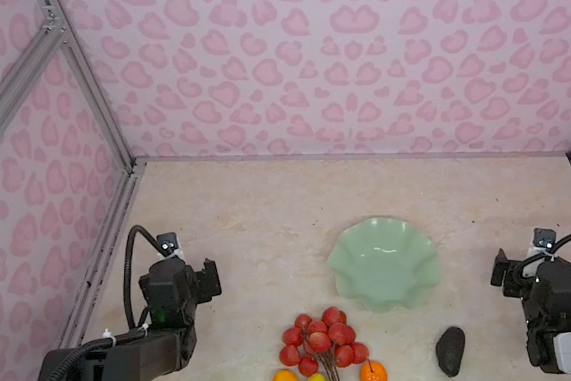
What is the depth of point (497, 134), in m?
1.222
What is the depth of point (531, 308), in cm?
78.2
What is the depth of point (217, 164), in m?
1.237
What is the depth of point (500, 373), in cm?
87.3
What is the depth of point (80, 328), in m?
0.964
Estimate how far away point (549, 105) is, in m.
1.154
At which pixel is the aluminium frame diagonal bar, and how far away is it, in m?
(49, 32), 0.914 m
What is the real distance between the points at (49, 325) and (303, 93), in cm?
73.4
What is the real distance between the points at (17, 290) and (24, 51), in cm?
43.9
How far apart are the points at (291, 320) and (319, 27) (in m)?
0.611
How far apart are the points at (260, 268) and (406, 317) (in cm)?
32.8
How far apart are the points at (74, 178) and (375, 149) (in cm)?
72.8
